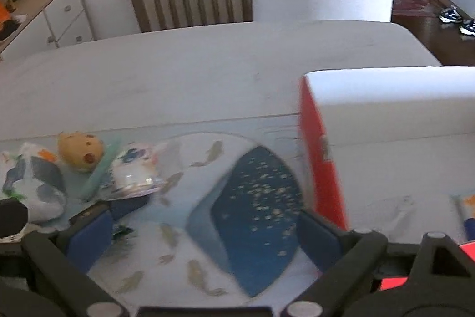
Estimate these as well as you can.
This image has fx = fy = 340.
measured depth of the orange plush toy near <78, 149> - 41 cm.
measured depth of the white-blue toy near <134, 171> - 36 cm.
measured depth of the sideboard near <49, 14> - 103 cm.
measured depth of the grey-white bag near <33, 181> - 37 cm.
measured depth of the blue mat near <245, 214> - 36 cm.
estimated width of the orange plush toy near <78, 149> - 5 cm.
